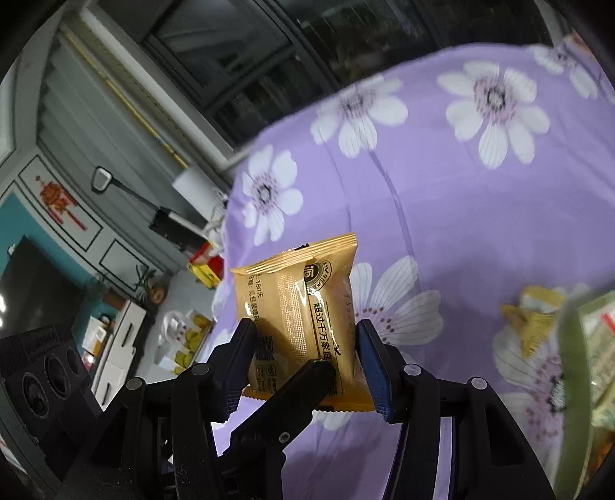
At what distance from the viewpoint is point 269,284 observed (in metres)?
0.121

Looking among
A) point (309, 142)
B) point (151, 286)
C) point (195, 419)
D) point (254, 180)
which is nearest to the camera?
point (195, 419)

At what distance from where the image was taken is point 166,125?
93.2cm

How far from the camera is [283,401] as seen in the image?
0.268 ft

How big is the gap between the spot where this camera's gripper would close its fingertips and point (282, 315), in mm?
22

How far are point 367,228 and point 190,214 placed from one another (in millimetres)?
1224

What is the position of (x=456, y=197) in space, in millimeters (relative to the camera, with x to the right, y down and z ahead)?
(257, -114, 337)

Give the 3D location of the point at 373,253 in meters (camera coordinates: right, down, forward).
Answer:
(0.113, -0.017, 0.388)

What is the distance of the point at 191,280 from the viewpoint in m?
1.778

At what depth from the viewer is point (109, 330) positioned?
1476 mm

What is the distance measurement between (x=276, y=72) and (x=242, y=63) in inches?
6.87

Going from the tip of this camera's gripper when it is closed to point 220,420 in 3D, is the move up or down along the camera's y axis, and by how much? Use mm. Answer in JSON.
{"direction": "down", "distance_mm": 18}

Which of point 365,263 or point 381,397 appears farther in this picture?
point 365,263

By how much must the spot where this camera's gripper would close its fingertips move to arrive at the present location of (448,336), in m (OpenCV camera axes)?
(0.171, 0.051, 0.111)

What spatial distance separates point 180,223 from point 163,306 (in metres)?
1.072

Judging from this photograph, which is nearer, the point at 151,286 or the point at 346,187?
the point at 346,187

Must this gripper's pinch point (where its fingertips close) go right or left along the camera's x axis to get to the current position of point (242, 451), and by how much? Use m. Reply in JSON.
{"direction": "left", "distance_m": 0.023}

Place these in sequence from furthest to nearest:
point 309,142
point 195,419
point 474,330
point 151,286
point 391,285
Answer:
1. point 151,286
2. point 309,142
3. point 391,285
4. point 474,330
5. point 195,419

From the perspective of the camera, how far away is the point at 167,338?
2.519ft

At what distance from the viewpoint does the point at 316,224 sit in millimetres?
510

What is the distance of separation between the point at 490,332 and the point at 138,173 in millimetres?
1711

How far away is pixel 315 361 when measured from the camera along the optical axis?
0.097 meters

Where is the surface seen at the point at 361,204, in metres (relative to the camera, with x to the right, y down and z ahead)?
(0.111, -0.118, 0.457)

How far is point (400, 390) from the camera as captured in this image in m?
0.069

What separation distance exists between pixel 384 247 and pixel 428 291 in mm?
115

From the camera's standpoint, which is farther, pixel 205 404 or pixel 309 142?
pixel 309 142

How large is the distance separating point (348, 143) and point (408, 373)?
1.526 ft
